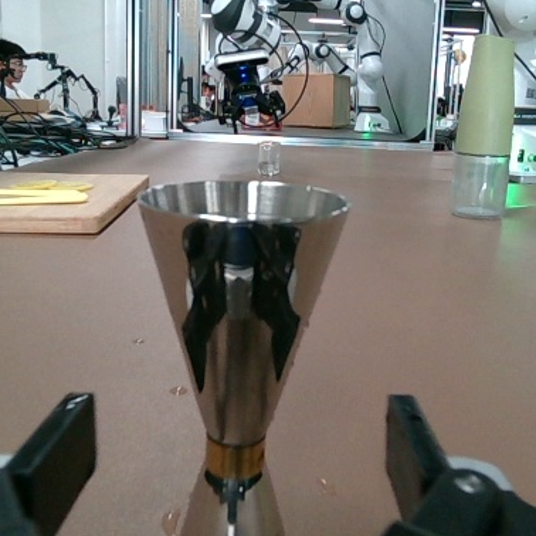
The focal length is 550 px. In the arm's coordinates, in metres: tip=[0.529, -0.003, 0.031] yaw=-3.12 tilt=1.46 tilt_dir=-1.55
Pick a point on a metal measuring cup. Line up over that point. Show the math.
Metal measuring cup: pixel (241, 339)
Going straight down, the gripper lands: below the image
Gap right in the image: about 0.002 m
Gap up in the image: about -0.042 m (measured parallel to the ground, though from here the point appears above the landing spot)
Image right, in the arm's axes = (cos(yaw), sin(yaw)) = (cos(-3.12), sin(-3.12)) = (-1.000, -0.022)
Image up, in the arm's axes = (-sin(yaw), cos(yaw)) = (0.022, -1.000)
Move = gap right * image right + gap up * image up = 0.002 * (-1.000, -0.022) + (-0.042) * (0.022, -1.000) = (-0.003, 0.042) m
Goal = tip + move = (0.529, -0.003) + (-0.003, 0.042) = (0.526, 0.039) m
Distance to move = sqrt((-0.003)^2 + 0.042^2) = 0.042 m
Already lined up (within 0.02 m)? 0.042 >= 0.02, so no
